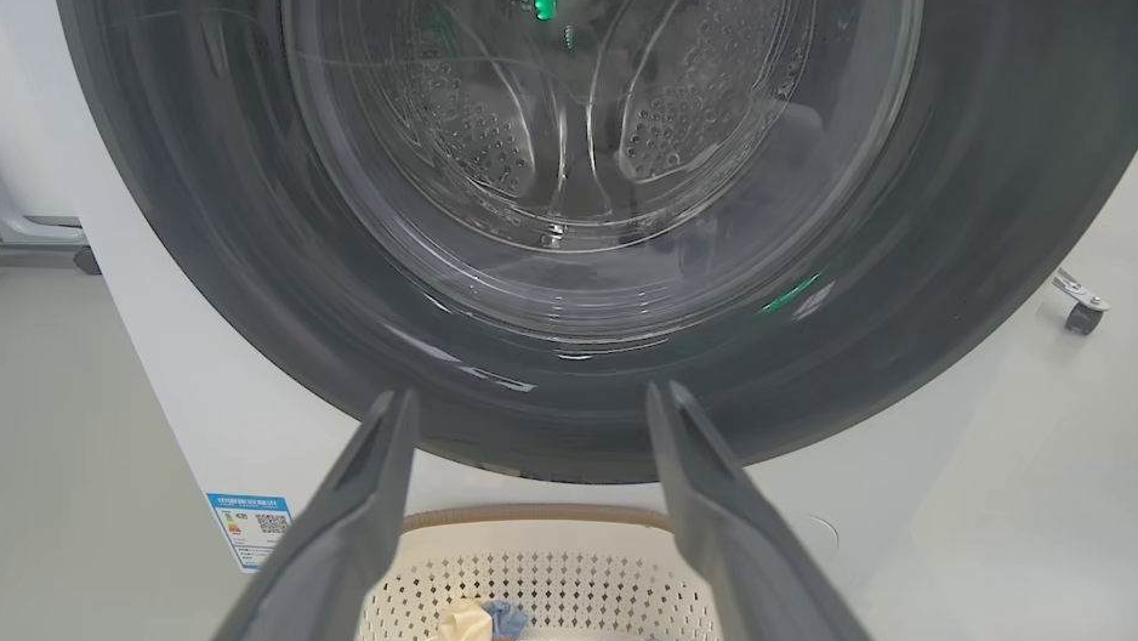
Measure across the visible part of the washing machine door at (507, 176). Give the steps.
Physical span ~ 49.2 cm
Edges: (121, 176), (1121, 176)
Span in the image = 1121 - 121 = 1000 px
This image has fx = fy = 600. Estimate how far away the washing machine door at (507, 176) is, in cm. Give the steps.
Distance = focal length * physical span / span in the image = 600 * 49.2 / 1000 = 29.5 cm
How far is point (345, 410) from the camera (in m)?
0.398
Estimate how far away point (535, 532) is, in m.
0.487
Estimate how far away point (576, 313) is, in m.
0.390
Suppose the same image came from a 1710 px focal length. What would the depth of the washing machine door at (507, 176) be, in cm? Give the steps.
Distance = focal length * physical span / span in the image = 1710 * 49.2 / 1000 = 84.1 cm
